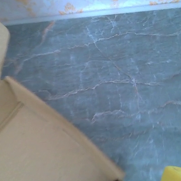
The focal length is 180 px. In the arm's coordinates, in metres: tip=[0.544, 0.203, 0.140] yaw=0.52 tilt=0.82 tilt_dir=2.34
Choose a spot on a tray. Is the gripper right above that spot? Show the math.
Tray: at (40, 168)
Going straight down, the gripper lands at: (101, 171)
Error right in the picture ≈ -0.073 m
Error up in the picture ≈ 0.004 m
Picture right, in the arm's axes = (cos(yaw), sin(yaw)) = (cos(0.52), sin(0.52)) = (0.868, 0.497)
Picture up, in the arm's axes = (-sin(yaw), cos(yaw)) = (-0.497, 0.868)
Move = error right × picture right + error up × picture up = -0.073 × (0.868, 0.497) + 0.004 × (-0.497, 0.868) = (-0.065, -0.033) m
Goal = tip + move = (0.544, 0.203) + (-0.065, -0.033) = (0.479, 0.170) m
Distance to move = √((-0.065)² + (-0.033)²) = 0.073 m
Lined up (within 0.02 m)? 0.073 ≥ 0.02, so no
